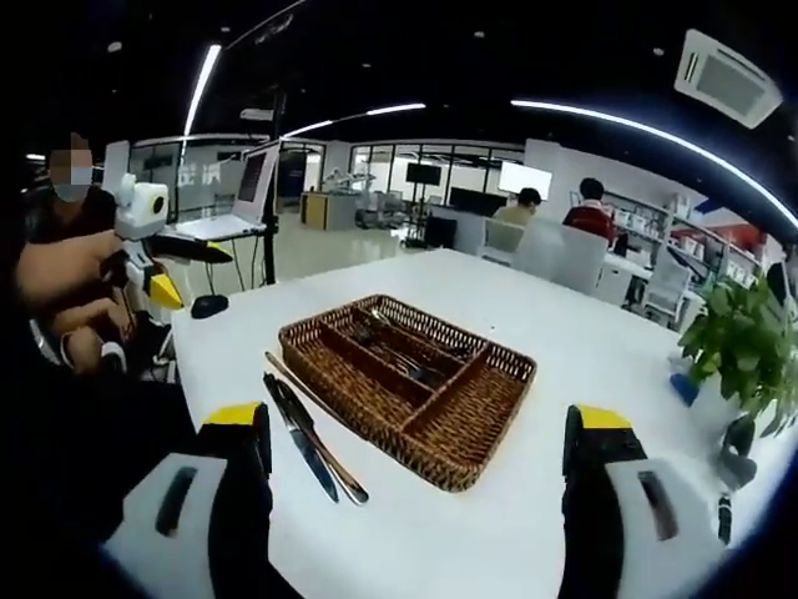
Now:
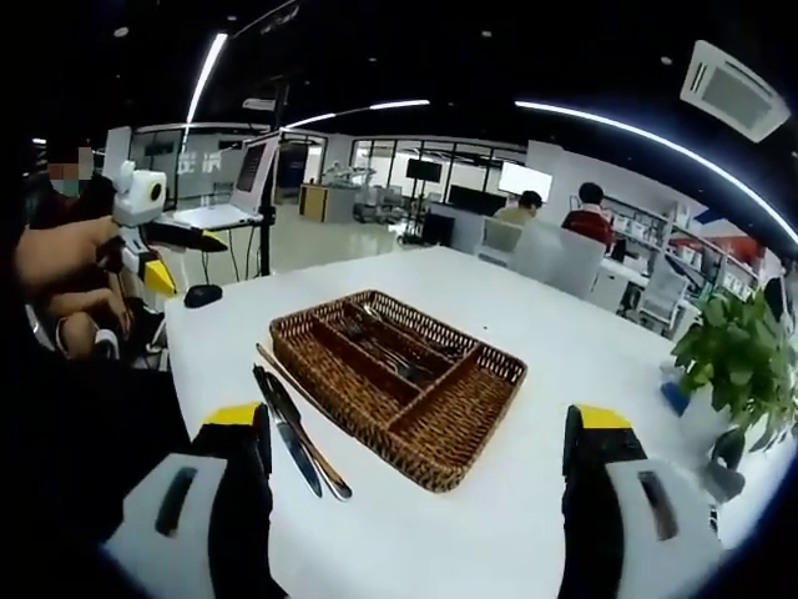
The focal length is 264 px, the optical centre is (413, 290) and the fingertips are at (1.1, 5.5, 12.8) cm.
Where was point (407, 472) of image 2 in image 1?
[422, 473]
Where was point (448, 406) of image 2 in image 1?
[460, 406]
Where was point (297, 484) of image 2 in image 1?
[311, 489]
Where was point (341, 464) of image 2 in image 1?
[356, 468]
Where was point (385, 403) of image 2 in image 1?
[398, 406]
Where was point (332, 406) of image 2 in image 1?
[345, 411]
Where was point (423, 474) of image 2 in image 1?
[439, 475]
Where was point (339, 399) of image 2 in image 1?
[352, 404]
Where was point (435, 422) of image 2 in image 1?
[449, 423]
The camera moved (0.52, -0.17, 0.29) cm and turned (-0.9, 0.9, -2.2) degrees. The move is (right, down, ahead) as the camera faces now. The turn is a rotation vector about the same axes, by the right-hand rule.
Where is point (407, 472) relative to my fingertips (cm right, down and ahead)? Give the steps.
Same point in image 1: (422, 473)
Lens distortion: too large to triangulate
Depth by eye: about 23.9 cm
Right of the camera: about -0.7 cm
Down from the camera: about 19.9 cm
Offset = (right, down, depth) - fingertips = (-0.7, 19.9, 23.9) - (1.1, 5.5, 12.8) = (-1.8, 14.4, 11.1) cm
Between the fingers? no
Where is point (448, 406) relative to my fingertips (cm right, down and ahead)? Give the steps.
Same point in image 1: (460, 406)
Lens distortion: small
With the camera's turn undone = (460, 406) rotated by (0.9, -0.9, 2.2) degrees = (451, 402)
Shift in y = 402 - 406 = -4 px, too small to triangulate
Depth by eye: about 34.7 cm
Right of the camera: about 5.0 cm
Down from the camera: about 16.4 cm
Offset = (right, down, depth) - fingertips = (5.0, 16.4, 34.7) - (1.1, 5.5, 12.8) = (3.9, 10.9, 21.9) cm
Between the fingers? no
